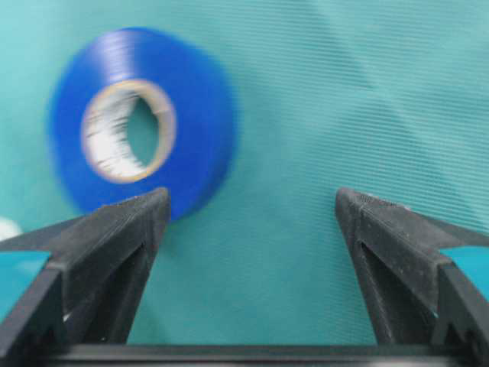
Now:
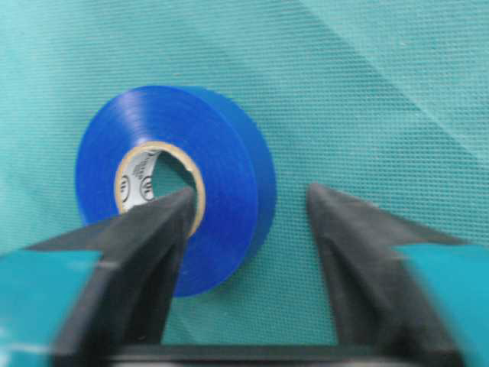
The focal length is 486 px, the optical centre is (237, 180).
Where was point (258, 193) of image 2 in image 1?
[218, 140]
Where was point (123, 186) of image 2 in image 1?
[93, 120]
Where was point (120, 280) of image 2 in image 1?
on the gripper
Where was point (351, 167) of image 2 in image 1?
[305, 132]
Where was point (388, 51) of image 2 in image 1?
[354, 31]
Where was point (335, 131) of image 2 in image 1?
[296, 97]
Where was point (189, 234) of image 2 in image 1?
moved
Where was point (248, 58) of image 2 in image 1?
[228, 20]
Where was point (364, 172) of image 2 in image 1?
[317, 139]
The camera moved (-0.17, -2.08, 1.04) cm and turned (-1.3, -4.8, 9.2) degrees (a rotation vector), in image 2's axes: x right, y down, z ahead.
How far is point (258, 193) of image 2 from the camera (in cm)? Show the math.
Match in image 1: (218, 140)
Lens distortion: small
Corrected for the turn = (218, 140) rotated by (1.3, 4.8, -9.2) degrees = (252, 129)
Parallax in y = 129 − 193 = -64 px
Pixels from centre = 129 − 180 = -51 px
Depth = (focal length × move down − pixels from centre × move ahead) ÷ parallax = (486 × (-2.08) − (-51) × 1.04) ÷ (-64) = (-1010.88 − (-53.04)) ÷ (-64) = -957.84 ÷ (-64) = 15.0 cm
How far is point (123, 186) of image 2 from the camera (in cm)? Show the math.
Match in image 1: (93, 120)
Lens distortion: small
Corrected for the turn = (93, 120) rotated by (1.3, 4.8, -9.2) degrees = (127, 130)
Parallax in y = 130 − 186 = -56 px
Pixels from centre = 130 − 180 = -50 px
Depth = (focal length × move down − pixels from centre × move ahead) ÷ parallax = (486 × (-2.08) − (-50) × 1.04) ÷ (-56) = (-1010.88 − (-52)) ÷ (-56) = -958.88 ÷ (-56) = 17.1 cm
